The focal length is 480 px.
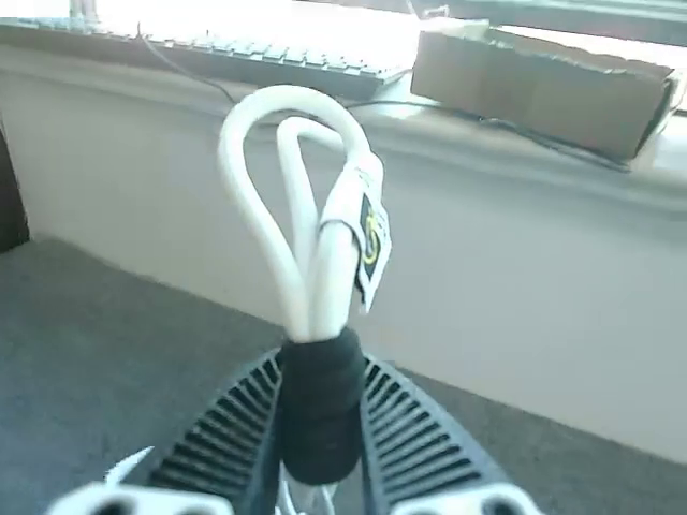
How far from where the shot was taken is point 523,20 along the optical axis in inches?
28.67

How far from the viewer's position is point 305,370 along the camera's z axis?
3.93 inches

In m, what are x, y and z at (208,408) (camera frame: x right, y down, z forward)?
(-0.029, 0.030, 0.097)

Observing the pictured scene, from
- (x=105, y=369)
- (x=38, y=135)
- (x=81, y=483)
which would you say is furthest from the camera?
(x=38, y=135)

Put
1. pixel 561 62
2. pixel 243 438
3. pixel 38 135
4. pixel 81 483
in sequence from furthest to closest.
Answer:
1. pixel 38 135
2. pixel 81 483
3. pixel 561 62
4. pixel 243 438

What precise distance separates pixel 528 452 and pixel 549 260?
0.179 m

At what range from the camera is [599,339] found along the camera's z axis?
42.6cm

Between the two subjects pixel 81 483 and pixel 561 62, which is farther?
pixel 81 483

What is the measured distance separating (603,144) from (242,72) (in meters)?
0.291

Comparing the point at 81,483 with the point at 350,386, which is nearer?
the point at 350,386

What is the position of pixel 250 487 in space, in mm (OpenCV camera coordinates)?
(-17, 38, 80)

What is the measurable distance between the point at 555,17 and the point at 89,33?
61.5cm

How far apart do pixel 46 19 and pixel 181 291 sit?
34.2 centimetres

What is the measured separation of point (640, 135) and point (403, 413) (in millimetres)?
298

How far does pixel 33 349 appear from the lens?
0.515 meters

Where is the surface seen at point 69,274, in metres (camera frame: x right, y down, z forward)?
(-0.375, 0.021, 0.635)

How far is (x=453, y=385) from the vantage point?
511 mm

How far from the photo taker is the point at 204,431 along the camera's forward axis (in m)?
0.091

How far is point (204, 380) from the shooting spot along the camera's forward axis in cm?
49.2

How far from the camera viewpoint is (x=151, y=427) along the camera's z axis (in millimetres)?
440

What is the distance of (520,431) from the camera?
0.464 meters

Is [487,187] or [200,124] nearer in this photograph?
[487,187]

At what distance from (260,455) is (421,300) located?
1.340 feet
